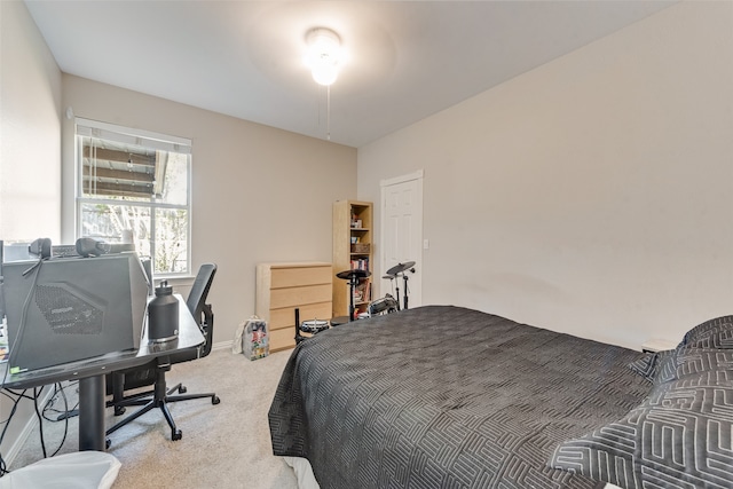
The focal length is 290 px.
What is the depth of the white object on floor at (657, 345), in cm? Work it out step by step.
Edges: (641, 346), (678, 344)
Real size ≈ 22.0 cm
Size in the image = √((678 − 641)² + (346 − 344)²) = 37 px
Depth = focal length × real size / size in the image = 290 × 22.0 / 37 = 172.4 cm
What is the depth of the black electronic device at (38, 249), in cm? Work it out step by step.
Edges: (28, 248), (51, 248)
Real size ≈ 9.0 cm
Size in the image = 51 − 28 = 23 px
Depth = focal length × real size / size in the image = 290 × 9.0 / 23 = 113.5 cm
